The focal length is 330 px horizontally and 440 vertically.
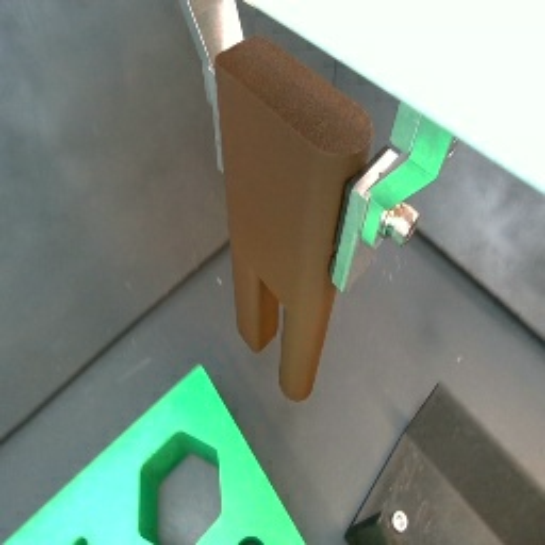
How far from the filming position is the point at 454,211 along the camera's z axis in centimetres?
33.7

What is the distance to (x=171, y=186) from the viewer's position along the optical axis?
0.303 meters

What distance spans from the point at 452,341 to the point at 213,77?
0.925 feet

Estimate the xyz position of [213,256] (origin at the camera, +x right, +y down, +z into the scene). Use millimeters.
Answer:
(-53, -14, 339)

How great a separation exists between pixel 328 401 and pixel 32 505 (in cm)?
22.8

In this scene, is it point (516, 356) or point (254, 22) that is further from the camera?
point (254, 22)

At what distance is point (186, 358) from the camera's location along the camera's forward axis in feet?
0.953

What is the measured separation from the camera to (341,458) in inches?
10.23

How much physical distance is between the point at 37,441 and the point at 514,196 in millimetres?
443

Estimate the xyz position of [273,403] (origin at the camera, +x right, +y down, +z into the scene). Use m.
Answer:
(0.006, 0.080, 0.277)

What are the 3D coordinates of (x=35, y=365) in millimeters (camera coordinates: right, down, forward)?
(-179, 53, 255)

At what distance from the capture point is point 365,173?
4.15 inches

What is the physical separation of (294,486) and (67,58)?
11.79 inches

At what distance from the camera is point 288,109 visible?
0.112m

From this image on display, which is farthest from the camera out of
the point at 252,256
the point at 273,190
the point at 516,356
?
the point at 516,356

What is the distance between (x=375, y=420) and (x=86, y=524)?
0.212 meters

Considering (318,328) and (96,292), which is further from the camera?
(96,292)

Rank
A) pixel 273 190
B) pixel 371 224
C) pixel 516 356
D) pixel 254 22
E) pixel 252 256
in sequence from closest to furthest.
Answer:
1. pixel 371 224
2. pixel 273 190
3. pixel 252 256
4. pixel 516 356
5. pixel 254 22

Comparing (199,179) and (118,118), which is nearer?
(118,118)

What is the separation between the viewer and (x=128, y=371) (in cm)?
28.3

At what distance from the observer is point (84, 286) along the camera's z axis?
27.0 cm

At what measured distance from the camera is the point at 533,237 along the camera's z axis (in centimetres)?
30.6
